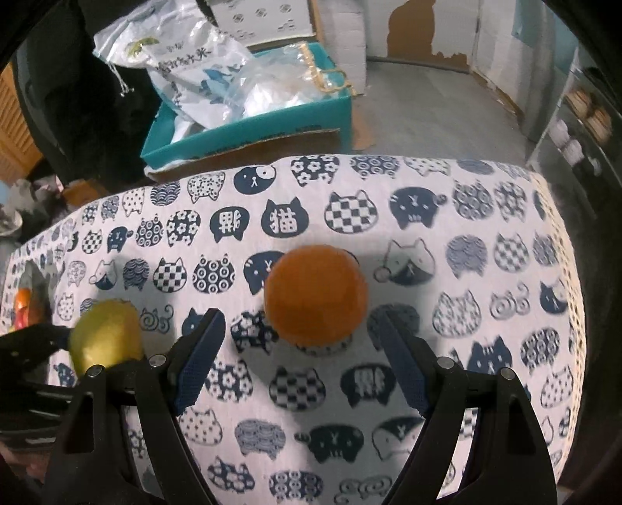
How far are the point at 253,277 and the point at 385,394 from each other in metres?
0.14

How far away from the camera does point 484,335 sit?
0.14 metres

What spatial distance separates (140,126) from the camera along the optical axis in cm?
42.8

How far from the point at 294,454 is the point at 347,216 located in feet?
0.62

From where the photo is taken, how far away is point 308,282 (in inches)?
5.10

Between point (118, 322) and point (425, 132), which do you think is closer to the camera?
point (118, 322)

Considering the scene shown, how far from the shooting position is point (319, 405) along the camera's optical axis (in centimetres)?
14.5

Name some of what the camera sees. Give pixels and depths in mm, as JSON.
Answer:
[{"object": "orange", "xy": [316, 295], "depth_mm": 127}, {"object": "teal box", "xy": [249, 128], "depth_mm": 308}]

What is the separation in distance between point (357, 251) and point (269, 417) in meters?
0.14

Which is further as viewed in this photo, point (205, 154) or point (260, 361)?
point (205, 154)

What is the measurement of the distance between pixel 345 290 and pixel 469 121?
109.7 cm

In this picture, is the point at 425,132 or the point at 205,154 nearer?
the point at 205,154

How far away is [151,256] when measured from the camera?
8.22 inches

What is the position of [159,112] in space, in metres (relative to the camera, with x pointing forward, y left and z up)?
(0.358, 0.280, 0.276)

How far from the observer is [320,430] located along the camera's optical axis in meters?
0.14

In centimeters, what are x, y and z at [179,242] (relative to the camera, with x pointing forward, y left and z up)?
(20.7, 11.4, 0.8)

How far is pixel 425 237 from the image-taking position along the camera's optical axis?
169 millimetres

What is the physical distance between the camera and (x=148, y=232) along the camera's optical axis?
217 mm
